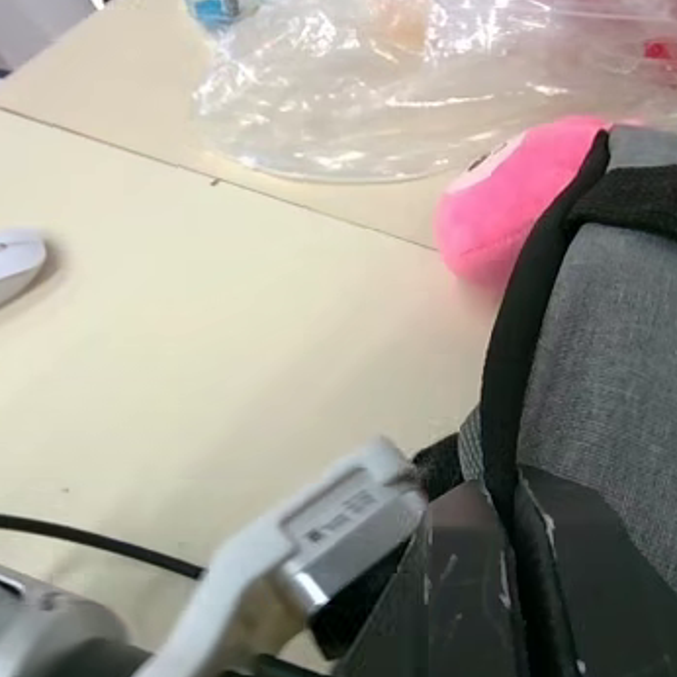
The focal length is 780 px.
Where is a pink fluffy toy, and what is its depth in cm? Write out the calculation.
Position in the image: (496, 202)
Edge pixels: (454, 271), (549, 123)
Size in pixels = √((549 − 454)² + (271 − 123)²) = 176 px
Actual size ≈ 7.3 cm
Depth = focal length × actual size ÷ size in pixels = 780 × 7.3 ÷ 176 = 32.4 cm
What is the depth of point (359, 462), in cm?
17.6
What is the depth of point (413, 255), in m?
0.382
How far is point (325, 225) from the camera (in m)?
0.410
